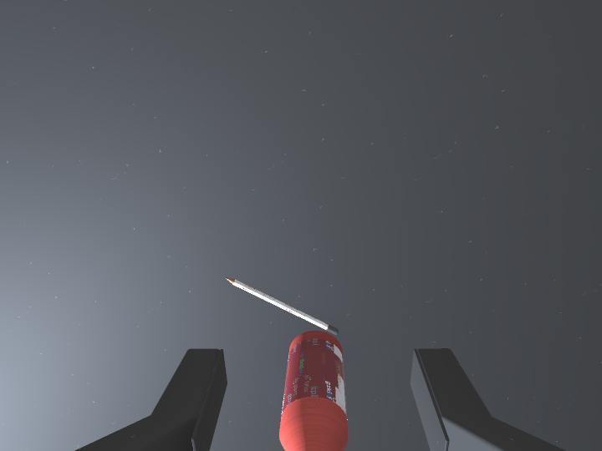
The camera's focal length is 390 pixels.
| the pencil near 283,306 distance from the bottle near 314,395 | 0.109 m |
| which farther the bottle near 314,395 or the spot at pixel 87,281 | the spot at pixel 87,281 |
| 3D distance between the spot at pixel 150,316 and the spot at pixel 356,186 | 0.296 m |
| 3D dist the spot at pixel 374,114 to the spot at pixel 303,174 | 0.091 m |
